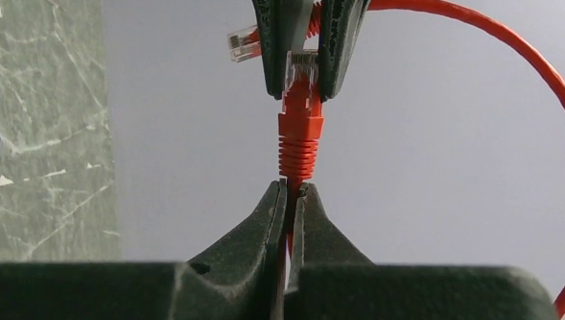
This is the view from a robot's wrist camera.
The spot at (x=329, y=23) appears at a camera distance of 0.122 m.
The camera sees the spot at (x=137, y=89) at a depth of 0.729 m.
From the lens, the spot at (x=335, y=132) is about 0.718 m away.
